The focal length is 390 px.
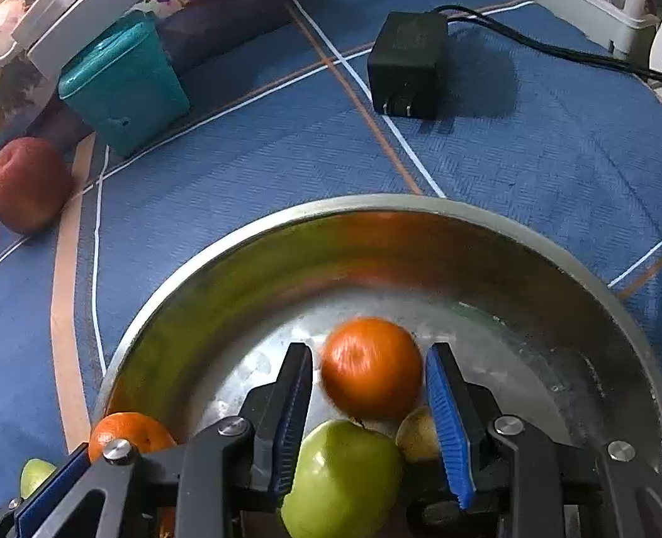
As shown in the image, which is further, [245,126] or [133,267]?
[245,126]

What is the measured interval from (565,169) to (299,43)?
0.719 feet

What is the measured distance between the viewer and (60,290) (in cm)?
21.6

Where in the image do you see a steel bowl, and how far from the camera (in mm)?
[368,204], 150 mm

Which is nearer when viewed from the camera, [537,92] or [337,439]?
[337,439]

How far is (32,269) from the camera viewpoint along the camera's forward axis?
0.776ft

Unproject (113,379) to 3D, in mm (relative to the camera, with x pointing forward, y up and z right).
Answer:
(146, -49, -96)

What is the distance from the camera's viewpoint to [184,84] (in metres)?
0.285

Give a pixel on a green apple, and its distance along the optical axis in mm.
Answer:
(343, 484), 106 mm

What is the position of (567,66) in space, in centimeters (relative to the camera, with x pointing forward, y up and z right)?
(20.1, 13.9, 15.9)

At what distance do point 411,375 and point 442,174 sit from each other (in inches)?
4.46

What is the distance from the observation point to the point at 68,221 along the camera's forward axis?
245 millimetres

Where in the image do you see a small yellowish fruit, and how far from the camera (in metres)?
[418, 433], 0.118 metres

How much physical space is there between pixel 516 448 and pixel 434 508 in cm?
6.7

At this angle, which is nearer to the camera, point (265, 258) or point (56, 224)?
point (265, 258)

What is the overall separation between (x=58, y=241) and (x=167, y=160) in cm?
10.7

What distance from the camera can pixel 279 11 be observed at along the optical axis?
0.915 feet

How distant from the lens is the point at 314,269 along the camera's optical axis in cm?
16.6

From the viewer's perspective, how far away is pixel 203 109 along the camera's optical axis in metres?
0.258

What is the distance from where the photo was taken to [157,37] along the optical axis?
209mm
